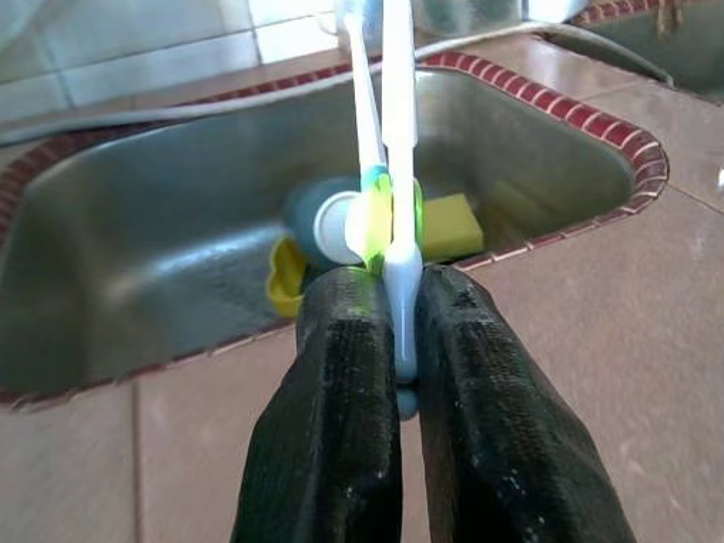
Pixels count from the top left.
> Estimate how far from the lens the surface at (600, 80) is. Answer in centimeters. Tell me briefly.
Looking through the camera, the surface at (600, 80) is about 42.8 centimeters away.
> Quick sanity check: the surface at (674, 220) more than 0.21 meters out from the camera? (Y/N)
Y.
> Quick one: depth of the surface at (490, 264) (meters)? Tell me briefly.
The distance between the lens and the surface at (490, 264) is 0.264 meters.
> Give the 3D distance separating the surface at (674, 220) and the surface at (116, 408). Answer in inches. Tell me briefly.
The surface at (674, 220) and the surface at (116, 408) sit about 10.3 inches from each other.
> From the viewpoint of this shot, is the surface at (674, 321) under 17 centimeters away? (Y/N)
N.
